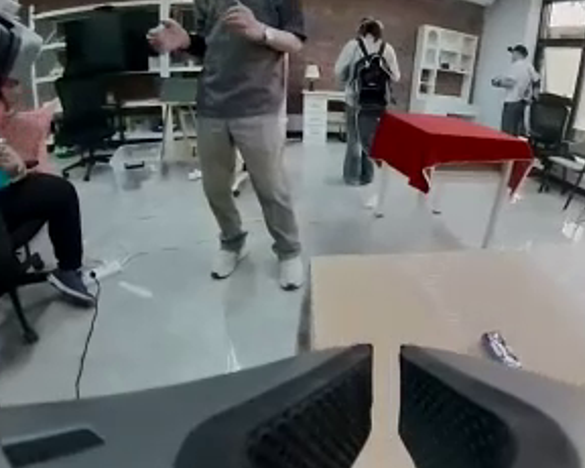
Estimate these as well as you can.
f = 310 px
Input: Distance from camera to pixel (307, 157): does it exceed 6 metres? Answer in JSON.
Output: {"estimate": false}
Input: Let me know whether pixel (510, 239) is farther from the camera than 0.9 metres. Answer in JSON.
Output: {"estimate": true}
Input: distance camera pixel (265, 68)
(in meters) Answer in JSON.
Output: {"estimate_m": 1.14}
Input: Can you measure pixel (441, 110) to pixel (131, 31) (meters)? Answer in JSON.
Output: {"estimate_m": 4.65}
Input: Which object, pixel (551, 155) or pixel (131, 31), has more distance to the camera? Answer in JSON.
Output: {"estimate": "pixel (131, 31)"}
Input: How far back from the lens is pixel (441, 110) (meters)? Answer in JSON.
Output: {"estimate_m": 4.25}
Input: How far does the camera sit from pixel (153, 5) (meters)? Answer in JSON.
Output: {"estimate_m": 3.34}
